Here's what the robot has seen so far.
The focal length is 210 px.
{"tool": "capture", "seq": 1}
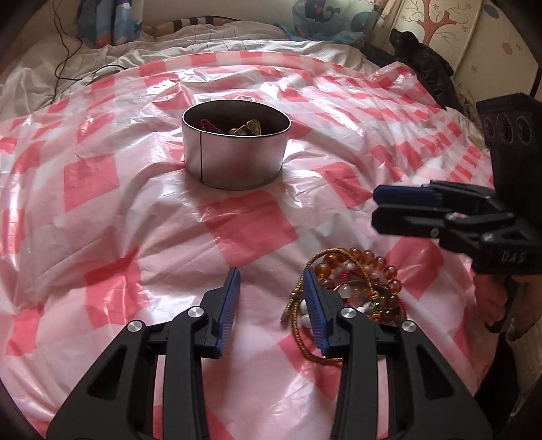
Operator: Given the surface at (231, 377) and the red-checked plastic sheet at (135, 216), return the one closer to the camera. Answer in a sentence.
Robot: When the surface at (231, 377) and the red-checked plastic sheet at (135, 216) are compared by distance to the camera, the closer is the surface at (231, 377).
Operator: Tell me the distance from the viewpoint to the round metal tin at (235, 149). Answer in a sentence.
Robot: The range from the camera to the round metal tin at (235, 149) is 14.6cm.
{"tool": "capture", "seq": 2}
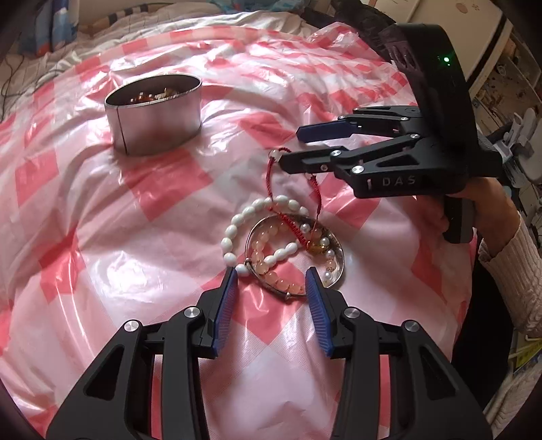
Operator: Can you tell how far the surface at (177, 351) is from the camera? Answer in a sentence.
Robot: Seen from the camera, the surface at (177, 351) lies at a depth of 5.4cm.
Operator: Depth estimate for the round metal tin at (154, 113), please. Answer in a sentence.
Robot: The camera's distance to the round metal tin at (154, 113) comes out to 13.1cm.
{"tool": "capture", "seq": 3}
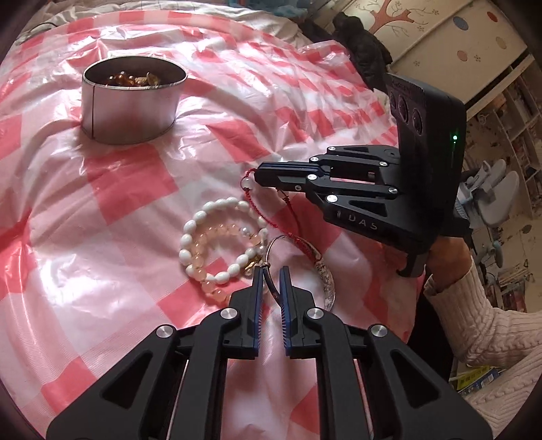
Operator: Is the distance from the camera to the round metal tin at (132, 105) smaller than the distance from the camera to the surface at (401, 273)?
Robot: yes
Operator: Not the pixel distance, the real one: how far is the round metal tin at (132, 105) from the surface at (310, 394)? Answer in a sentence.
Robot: From the round metal tin at (132, 105) to the surface at (310, 394) it is 23.2cm.
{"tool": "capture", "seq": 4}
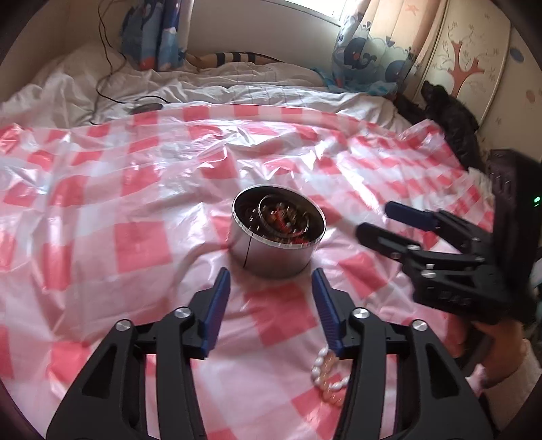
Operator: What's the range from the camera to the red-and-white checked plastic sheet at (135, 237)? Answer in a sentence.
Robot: From the lens, the red-and-white checked plastic sheet at (135, 237) is about 17.8cm away.
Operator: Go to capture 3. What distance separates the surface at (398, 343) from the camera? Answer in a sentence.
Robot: The distance between the lens and the surface at (398, 343) is 5.2cm.
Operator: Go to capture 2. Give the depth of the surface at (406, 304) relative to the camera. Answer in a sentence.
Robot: The surface at (406, 304) lies at roughly 12.5cm from the camera.
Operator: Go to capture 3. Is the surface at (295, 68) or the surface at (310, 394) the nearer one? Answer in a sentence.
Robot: Of the surface at (295, 68) and the surface at (310, 394), the one in front from the camera's view is the surface at (310, 394).
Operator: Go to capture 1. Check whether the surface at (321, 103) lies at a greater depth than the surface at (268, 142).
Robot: yes
